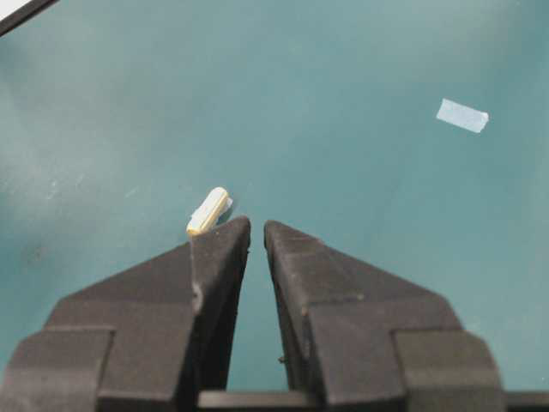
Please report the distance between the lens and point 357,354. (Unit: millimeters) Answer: 73 mm
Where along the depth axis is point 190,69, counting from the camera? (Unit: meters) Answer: 0.287 m
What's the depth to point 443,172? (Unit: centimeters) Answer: 28.1 cm
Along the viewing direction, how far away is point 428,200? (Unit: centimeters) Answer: 26.8 cm
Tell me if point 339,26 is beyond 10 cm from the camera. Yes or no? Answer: Yes
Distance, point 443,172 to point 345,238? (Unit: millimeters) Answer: 73 mm
